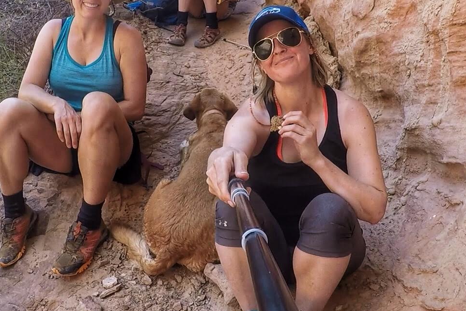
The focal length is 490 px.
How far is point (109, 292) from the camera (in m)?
2.635
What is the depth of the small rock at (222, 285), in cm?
252.6
